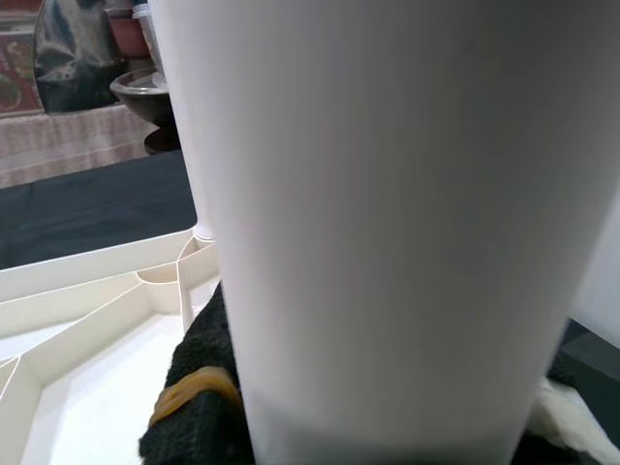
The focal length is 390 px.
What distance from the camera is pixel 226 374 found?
0.070 meters

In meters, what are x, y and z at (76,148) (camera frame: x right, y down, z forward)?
(-0.551, -0.187, 0.898)

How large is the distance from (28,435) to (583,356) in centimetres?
37.0

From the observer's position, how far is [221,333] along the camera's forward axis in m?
0.076

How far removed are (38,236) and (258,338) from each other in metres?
0.504

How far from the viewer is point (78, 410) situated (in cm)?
25.4

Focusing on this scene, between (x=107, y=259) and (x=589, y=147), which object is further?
(x=107, y=259)

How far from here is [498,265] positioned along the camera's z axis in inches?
1.84

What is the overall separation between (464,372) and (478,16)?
0.146 ft

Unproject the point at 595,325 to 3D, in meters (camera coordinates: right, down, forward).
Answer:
(0.216, 0.073, 0.296)

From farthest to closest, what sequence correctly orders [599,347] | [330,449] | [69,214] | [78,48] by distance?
[78,48]
[69,214]
[599,347]
[330,449]

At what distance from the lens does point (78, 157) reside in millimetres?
906

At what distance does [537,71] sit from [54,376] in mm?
333

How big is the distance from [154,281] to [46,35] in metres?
0.792

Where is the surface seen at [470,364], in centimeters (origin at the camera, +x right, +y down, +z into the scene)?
(2.2, 1.9, 5.4)

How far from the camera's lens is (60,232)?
45.8 centimetres

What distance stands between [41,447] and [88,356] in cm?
6.3

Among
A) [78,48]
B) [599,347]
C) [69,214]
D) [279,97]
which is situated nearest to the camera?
[279,97]

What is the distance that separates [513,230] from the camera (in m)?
0.045

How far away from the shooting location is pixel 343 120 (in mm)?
41

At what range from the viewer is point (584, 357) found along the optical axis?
268mm

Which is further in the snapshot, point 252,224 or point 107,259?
point 107,259

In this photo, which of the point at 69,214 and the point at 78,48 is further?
the point at 78,48
